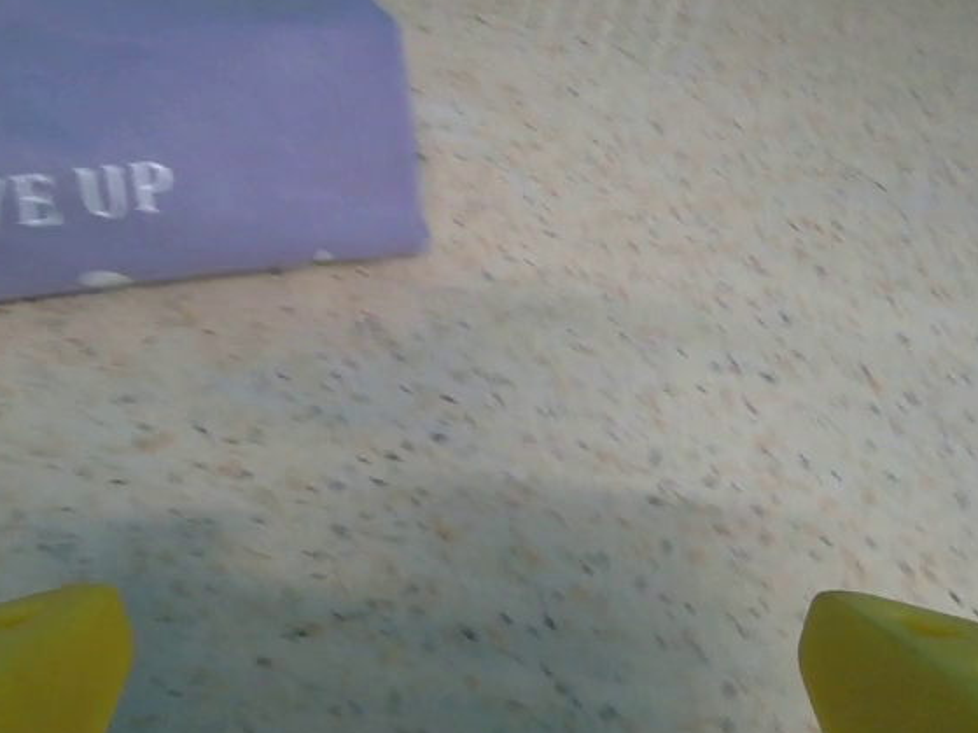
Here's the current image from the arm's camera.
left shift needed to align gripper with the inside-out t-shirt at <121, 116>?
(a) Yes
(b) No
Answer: (a) Yes
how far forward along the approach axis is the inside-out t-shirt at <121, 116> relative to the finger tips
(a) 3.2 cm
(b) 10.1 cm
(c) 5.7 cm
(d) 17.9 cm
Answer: (b) 10.1 cm
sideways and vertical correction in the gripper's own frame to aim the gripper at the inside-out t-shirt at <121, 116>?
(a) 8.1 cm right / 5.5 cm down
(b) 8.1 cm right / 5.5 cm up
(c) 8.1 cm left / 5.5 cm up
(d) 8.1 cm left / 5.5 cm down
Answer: (c) 8.1 cm left / 5.5 cm up
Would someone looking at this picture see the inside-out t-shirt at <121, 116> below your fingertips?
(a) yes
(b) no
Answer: (b) no
